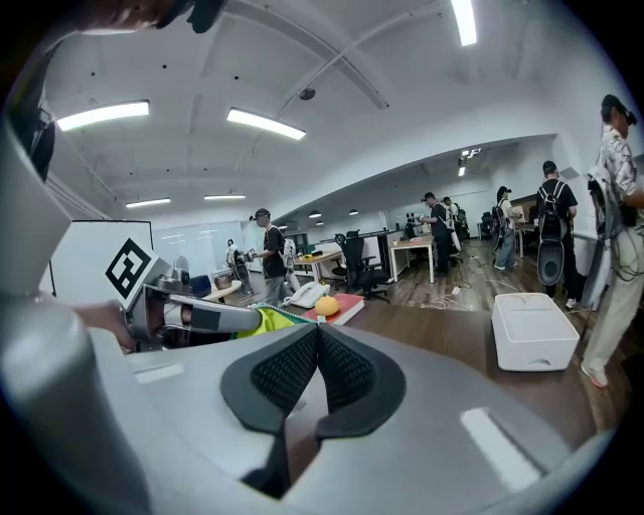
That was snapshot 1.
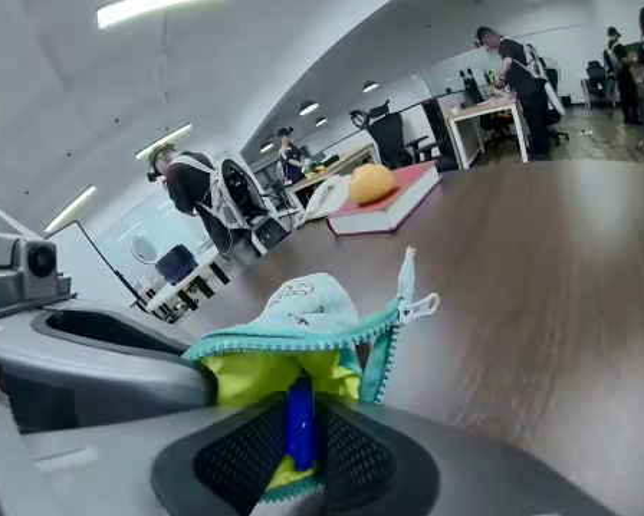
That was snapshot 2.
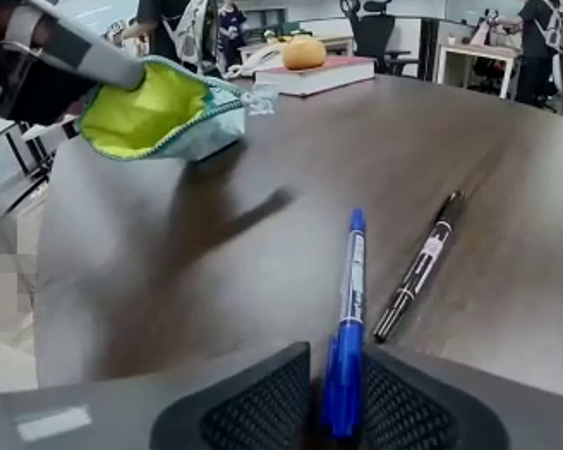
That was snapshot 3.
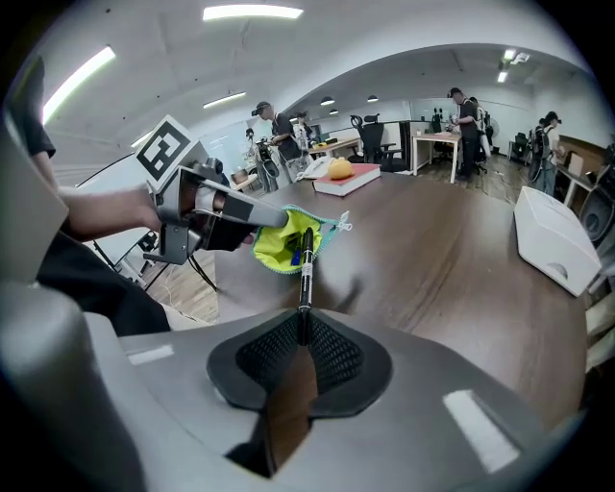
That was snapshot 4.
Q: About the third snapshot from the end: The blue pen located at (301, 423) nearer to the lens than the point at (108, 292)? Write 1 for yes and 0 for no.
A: 1
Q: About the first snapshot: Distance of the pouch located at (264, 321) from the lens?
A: about 0.17 m
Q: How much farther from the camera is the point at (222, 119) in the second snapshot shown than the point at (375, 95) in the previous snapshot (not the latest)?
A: 3.86 m
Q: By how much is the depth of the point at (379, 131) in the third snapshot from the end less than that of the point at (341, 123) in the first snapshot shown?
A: 0.62 m
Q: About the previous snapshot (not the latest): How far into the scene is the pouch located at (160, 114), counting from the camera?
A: about 0.21 m
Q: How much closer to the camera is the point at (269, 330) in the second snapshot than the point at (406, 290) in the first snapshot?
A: 2.33 m
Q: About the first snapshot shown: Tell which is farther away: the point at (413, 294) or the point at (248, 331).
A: the point at (413, 294)
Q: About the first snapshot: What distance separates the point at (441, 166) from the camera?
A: about 3.71 m
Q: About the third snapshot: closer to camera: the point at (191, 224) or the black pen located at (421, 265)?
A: the black pen located at (421, 265)
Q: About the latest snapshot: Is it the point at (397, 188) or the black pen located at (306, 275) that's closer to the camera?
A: the black pen located at (306, 275)
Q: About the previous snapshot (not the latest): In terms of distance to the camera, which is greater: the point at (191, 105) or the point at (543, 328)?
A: the point at (191, 105)
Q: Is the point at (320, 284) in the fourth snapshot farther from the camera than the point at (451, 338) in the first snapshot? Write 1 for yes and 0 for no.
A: 0
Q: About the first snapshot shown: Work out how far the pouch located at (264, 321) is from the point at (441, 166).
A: about 5.97 m
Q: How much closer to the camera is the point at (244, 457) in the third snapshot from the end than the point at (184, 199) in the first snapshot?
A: 3.34 m
